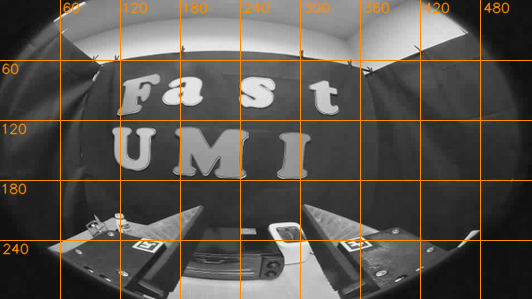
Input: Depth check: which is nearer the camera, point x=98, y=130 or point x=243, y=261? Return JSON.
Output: {"estimate": "point x=243, y=261"}
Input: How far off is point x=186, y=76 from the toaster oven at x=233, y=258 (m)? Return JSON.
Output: {"estimate_m": 0.999}
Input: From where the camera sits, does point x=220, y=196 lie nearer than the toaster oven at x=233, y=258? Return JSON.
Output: {"estimate": false}
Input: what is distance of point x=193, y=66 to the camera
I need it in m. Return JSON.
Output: {"estimate_m": 0.885}
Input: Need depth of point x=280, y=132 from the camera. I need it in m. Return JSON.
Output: {"estimate_m": 0.946}
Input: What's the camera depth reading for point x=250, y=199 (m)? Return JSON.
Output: {"estimate_m": 0.924}
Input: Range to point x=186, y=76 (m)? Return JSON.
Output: {"estimate_m": 0.879}
